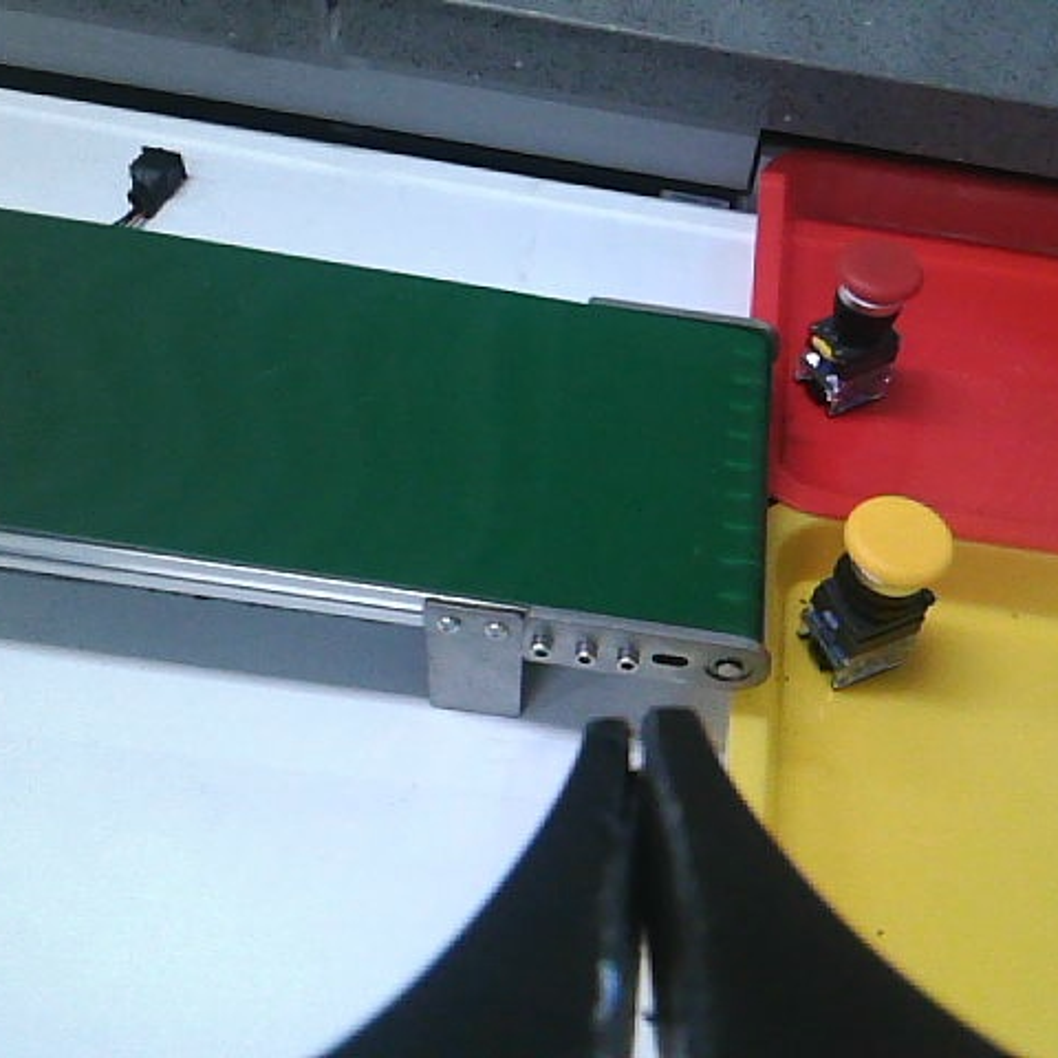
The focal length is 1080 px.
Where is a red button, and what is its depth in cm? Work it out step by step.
Pixel: (878, 270)
Opposite edges: (840, 272), (922, 272)
Size in the image = 922 - 840 = 82 px
Real size ≈ 3.5 cm
Distance from the camera = focal length × real size / size in the image = 1080 × 3.5 / 82 = 46.1 cm
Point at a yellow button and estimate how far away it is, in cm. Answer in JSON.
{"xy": [898, 541], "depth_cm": 37.1}
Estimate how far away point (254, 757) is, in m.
0.380
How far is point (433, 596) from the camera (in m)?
0.348
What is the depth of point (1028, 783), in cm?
40.1
